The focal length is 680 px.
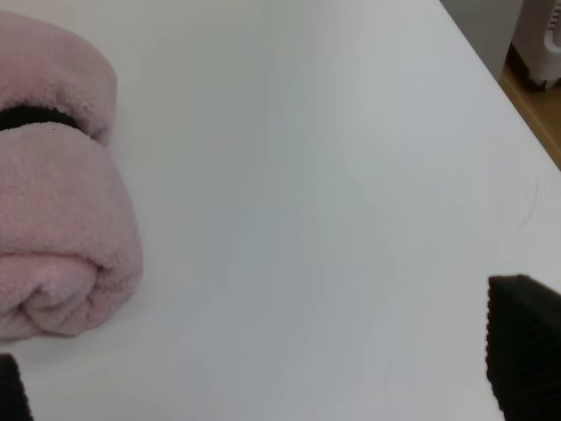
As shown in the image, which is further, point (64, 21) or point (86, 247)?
point (64, 21)

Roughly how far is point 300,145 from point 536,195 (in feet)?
0.477

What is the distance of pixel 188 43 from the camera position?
48.4cm

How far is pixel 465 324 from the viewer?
365 mm

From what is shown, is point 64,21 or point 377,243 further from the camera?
point 64,21

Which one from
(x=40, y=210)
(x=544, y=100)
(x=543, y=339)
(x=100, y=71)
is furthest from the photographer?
(x=544, y=100)

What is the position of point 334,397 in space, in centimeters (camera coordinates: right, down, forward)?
(2.7, 9.2, 34.2)

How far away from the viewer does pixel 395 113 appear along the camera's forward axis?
1.454ft

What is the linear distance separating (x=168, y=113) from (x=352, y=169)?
4.97 inches

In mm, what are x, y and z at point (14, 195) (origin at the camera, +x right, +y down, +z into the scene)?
(-126, -7, 331)

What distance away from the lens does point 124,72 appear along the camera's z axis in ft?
1.536

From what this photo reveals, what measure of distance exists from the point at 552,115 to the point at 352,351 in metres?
1.279

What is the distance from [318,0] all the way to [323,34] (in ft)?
0.123

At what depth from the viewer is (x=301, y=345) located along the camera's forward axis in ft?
1.166

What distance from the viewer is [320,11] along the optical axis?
499mm

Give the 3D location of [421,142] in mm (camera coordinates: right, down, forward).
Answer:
(89, -43, 430)

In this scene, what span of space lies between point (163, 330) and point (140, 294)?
0.082ft

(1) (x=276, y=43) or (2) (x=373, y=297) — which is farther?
(1) (x=276, y=43)

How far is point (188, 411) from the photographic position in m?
0.338

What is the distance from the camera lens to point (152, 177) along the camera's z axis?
416 millimetres

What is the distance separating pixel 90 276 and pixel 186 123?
13.3 centimetres

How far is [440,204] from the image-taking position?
1.324ft

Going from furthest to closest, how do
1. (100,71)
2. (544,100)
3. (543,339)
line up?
1. (544,100)
2. (100,71)
3. (543,339)
